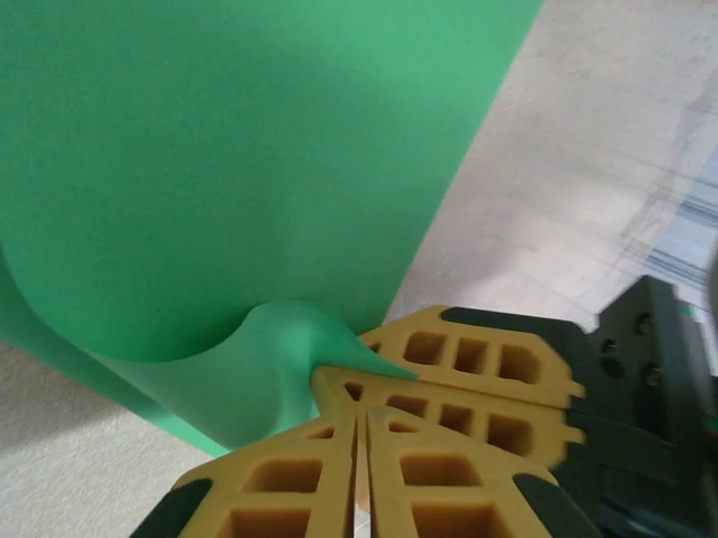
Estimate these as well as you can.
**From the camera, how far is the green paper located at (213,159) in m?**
Approx. 0.073 m

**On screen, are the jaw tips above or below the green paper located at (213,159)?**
Below

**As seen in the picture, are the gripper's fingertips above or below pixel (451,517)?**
Above

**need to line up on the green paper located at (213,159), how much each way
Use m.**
0.024 m left; 0.056 m up

